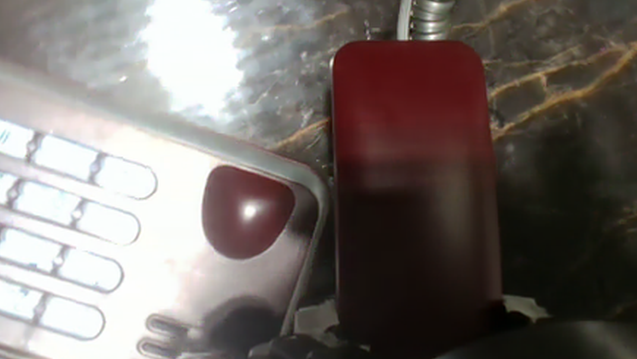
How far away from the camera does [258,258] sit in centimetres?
25.8

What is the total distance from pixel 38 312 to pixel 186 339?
0.178 ft

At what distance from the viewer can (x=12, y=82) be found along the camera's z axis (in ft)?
0.81

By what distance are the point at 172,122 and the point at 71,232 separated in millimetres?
56

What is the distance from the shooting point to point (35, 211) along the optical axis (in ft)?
0.80

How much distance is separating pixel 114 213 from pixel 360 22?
131 mm

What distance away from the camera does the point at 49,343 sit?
240mm

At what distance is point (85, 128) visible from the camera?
0.25 m

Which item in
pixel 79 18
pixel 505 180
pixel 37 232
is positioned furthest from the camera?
pixel 505 180

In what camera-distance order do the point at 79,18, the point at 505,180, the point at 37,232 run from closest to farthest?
the point at 37,232 → the point at 79,18 → the point at 505,180

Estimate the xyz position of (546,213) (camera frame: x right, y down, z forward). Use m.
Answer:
(0.103, 0.015, 0.305)

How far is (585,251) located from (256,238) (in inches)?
6.09

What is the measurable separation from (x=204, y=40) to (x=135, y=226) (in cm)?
8.5

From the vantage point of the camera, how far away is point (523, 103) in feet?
0.98

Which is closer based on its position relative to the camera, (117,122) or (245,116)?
(117,122)

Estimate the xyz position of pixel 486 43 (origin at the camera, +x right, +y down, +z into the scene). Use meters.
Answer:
(0.074, -0.060, 0.295)

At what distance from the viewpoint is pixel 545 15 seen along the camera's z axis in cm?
29.7

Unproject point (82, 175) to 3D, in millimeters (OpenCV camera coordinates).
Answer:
(-89, -2, 248)

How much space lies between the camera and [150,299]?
249mm

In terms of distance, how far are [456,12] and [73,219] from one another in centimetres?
18.1

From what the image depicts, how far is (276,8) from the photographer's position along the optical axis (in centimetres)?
28.2

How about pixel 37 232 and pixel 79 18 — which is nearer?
pixel 37 232

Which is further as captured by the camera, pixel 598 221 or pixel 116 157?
pixel 598 221
